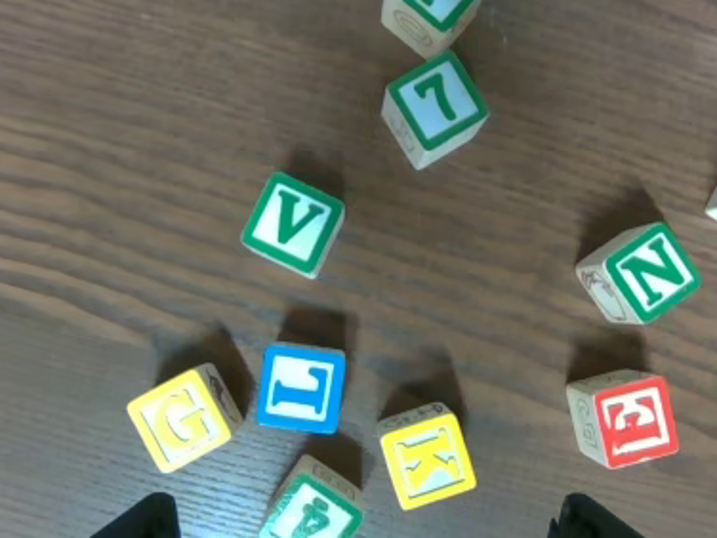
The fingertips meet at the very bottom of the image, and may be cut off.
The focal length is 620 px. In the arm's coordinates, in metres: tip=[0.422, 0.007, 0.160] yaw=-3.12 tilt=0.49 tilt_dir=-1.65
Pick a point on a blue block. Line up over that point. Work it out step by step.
Blue block: at (304, 369)
Spot straight below the gripper: (338, 414)
Gap right in the picture ≈ -0.013 m
Gap up in the picture ≈ 0.016 m
Picture right, in the arm's axes = (cos(yaw), sin(yaw)) = (cos(-3.12), sin(-3.12)) = (-1.000, -0.022)
Picture up, in the arm's axes = (-sin(yaw), cos(yaw)) = (0.022, -1.000)
Move = gap right × picture right + gap up × picture up = -0.013 × (-1.000, -0.022) + 0.016 × (0.022, -1.000) = (0.013, -0.016) m
New position = tip + move = (0.422, 0.007) + (0.013, -0.016) = (0.435, -0.009) m
Distance to move = √(0.013² + (-0.016)²) = 0.021 m
Already lined up (within 0.02 m)? 0.021 ≥ 0.02, so no
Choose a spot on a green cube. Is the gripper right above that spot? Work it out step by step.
Green cube: at (294, 224)
Spot straight below the gripper: (338, 414)
Gap right in the picture ≈ -0.016 m
Gap up in the picture ≈ 0.070 m
Picture right, in the arm's axes = (cos(yaw), sin(yaw)) = (cos(-3.12), sin(-3.12)) = (-1.000, -0.022)
Picture up, in the arm's axes = (-sin(yaw), cos(yaw)) = (0.022, -1.000)
Move = gap right × picture right + gap up × picture up = -0.016 × (-1.000, -0.022) + 0.070 × (0.022, -1.000) = (0.018, -0.070) m
New position = tip + move = (0.422, 0.007) + (0.018, -0.070) = (0.440, -0.063) m
Distance to move = √(0.018² + (-0.070)²) = 0.072 m
Lined up (within 0.02 m)? 0.072 ≥ 0.02, so no
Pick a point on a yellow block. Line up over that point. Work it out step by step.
Yellow block: at (176, 409)
Spot straight below the gripper: (338, 414)
Gap right in the picture ≈ -0.060 m
Gap up in the picture ≈ 0.001 m
Picture right, in the arm's axes = (cos(yaw), sin(yaw)) = (cos(-3.12), sin(-3.12)) = (-1.000, -0.022)
Picture up, in the arm's axes = (-sin(yaw), cos(yaw)) = (0.022, -1.000)
Move = gap right × picture right + gap up × picture up = -0.060 × (-1.000, -0.022) + 0.001 × (0.022, -1.000) = (0.060, 0.000) m
New position = tip + move = (0.422, 0.007) + (0.060, 0.000) = (0.482, 0.007) m
Distance to move = √(0.060² + 0.000²) = 0.060 m
Already lined up (within 0.02 m)? 0.060 ≥ 0.02, so no
